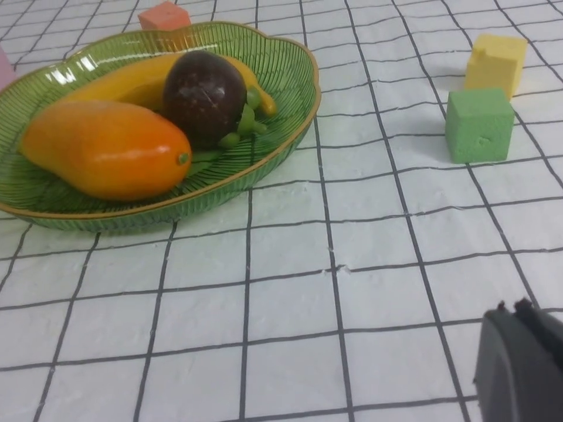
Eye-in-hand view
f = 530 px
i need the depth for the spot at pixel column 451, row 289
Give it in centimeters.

26.6 centimeters

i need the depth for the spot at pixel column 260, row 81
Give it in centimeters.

44.3 centimeters

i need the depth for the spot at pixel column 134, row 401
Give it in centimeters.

24.6 centimeters

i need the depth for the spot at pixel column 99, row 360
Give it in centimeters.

26.5 centimeters

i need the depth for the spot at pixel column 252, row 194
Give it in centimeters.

34.5 centimeters

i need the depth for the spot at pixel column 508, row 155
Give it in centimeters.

33.9 centimeters

